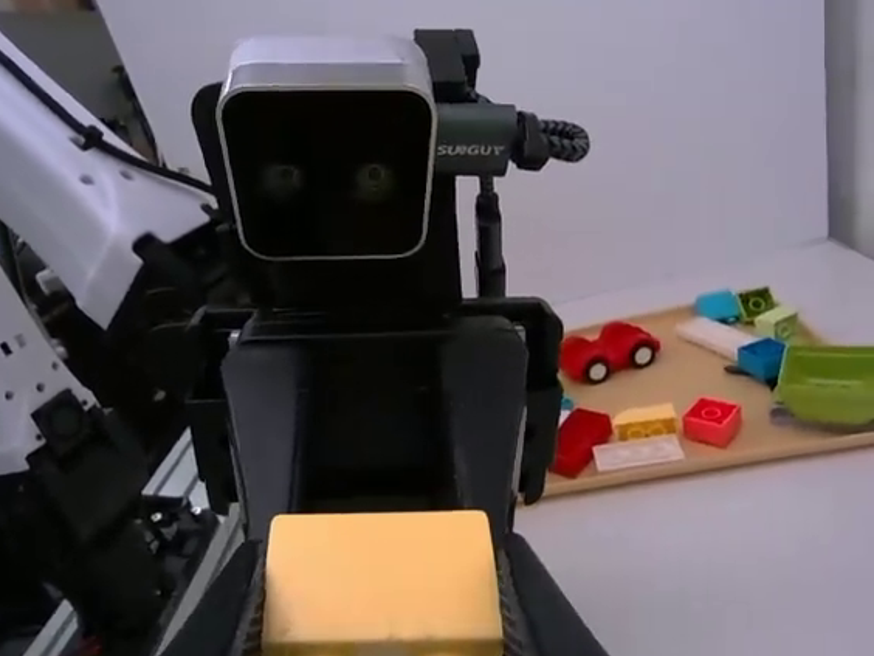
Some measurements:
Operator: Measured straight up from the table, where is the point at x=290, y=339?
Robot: 29 centimeters.
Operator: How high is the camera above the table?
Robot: 33 centimeters.
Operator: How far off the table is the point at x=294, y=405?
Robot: 28 centimeters.
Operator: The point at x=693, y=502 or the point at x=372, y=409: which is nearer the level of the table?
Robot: The point at x=693, y=502.
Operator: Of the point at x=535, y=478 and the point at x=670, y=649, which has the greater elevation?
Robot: The point at x=535, y=478.
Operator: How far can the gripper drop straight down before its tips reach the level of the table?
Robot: 27 centimeters.
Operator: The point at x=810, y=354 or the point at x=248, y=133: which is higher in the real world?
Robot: The point at x=248, y=133.
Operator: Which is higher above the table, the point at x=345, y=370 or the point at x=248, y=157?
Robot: The point at x=248, y=157.
